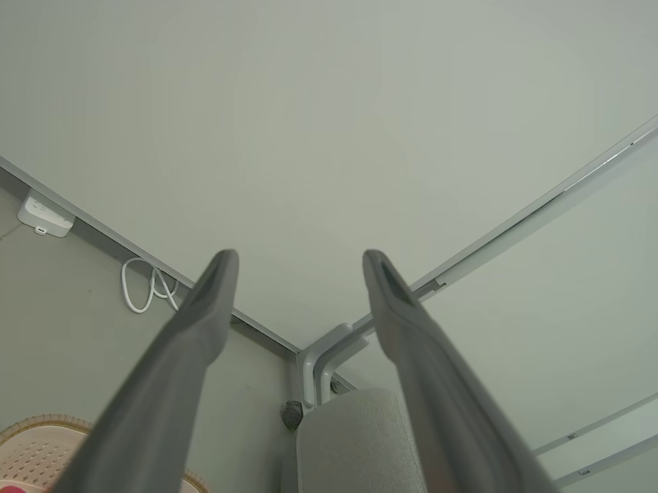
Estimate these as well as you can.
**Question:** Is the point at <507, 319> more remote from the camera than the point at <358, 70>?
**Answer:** Yes.

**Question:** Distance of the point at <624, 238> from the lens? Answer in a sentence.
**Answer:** I'd estimate 0.858m.

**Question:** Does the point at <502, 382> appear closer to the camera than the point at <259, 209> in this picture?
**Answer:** No.

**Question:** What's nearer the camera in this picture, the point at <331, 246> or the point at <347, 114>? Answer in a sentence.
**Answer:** The point at <347, 114> is closer.

